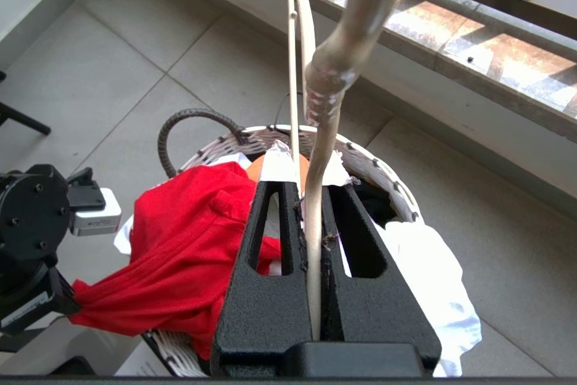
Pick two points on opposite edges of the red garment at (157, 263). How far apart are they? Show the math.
Physical span ≈ 17.8 cm
Edge pixels: (138, 333), (182, 172)
Apparent span = √((182 − 138)² + (333 − 172)²) = 167 px
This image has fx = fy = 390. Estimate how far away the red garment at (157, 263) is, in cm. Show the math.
Distance = focal length × physical span / apparent span = 390 × 17.8 / 167 = 41.6 cm
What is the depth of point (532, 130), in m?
0.53
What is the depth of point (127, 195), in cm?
98.1
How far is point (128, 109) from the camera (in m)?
1.08
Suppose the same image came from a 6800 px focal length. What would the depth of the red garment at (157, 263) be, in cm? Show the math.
Distance = focal length × physical span / apparent span = 6800 × 17.8 / 167 = 724.8 cm
